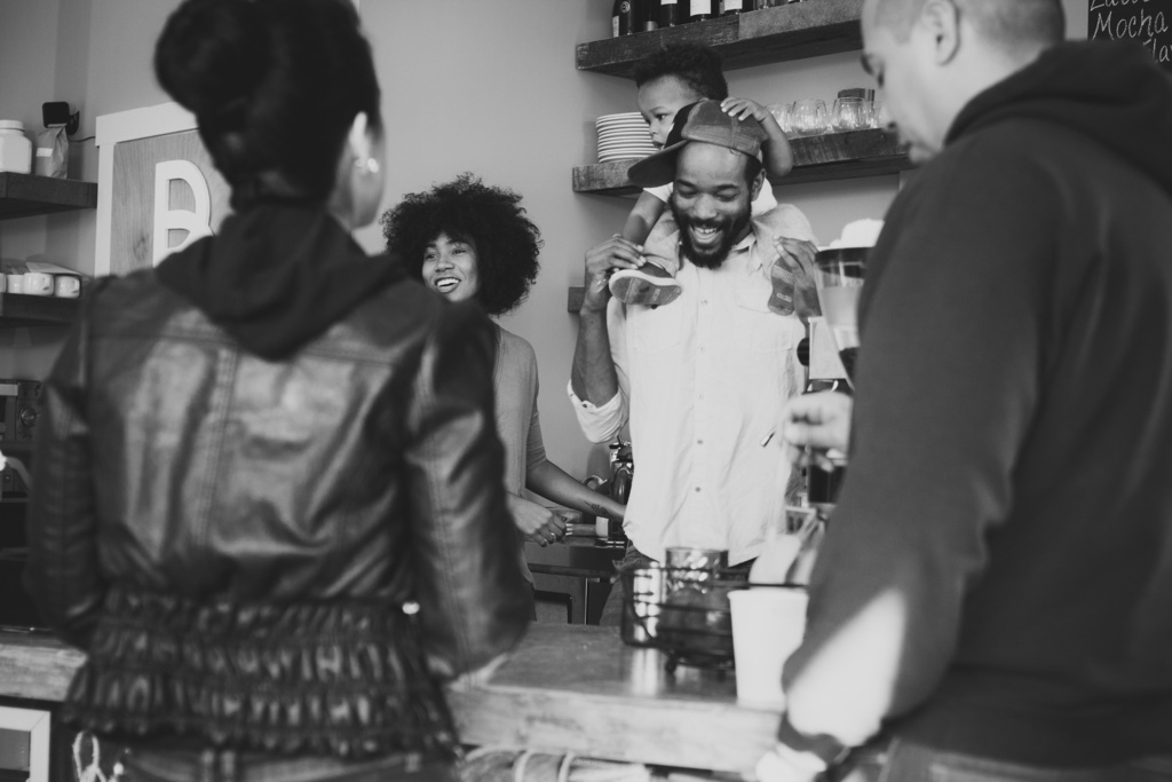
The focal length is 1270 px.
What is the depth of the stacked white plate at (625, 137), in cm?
475.0
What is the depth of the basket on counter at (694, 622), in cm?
178.4
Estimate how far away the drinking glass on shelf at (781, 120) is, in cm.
432.0
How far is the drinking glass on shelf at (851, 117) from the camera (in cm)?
421.1
